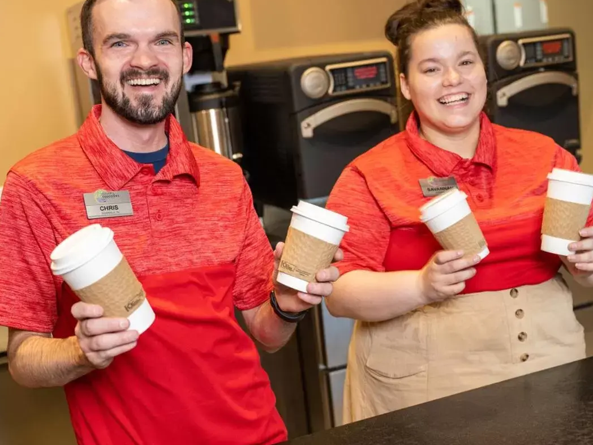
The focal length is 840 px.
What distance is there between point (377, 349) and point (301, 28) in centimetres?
205

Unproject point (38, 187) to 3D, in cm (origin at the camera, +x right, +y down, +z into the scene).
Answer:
(-44, -6, 145)

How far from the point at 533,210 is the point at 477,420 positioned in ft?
2.32

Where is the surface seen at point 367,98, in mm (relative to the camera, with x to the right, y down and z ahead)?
(238, -417, 2811)

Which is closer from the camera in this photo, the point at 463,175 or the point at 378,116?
the point at 463,175

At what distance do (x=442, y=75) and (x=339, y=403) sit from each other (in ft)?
4.29

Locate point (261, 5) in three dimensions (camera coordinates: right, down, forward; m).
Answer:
(-0.14, -0.90, 3.47)

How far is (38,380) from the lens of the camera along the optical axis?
141 cm

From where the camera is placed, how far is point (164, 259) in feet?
4.90

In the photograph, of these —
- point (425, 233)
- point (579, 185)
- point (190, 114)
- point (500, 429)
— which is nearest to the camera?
point (500, 429)

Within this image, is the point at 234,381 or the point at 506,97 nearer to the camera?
the point at 234,381

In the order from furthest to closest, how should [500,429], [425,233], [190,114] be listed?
[190,114] > [425,233] > [500,429]

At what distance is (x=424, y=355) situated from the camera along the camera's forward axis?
1.78 metres

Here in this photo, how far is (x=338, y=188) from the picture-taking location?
1872 mm

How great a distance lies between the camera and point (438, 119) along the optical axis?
1.85 m

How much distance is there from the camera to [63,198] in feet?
4.79

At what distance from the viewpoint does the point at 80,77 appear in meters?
2.96

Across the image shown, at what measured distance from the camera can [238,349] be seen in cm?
157

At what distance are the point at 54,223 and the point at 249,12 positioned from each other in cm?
220

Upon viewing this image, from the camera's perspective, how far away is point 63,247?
117 cm

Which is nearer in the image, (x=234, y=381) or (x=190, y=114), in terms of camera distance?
(x=234, y=381)

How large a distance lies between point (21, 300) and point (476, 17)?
13.0 feet

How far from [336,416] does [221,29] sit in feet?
4.34
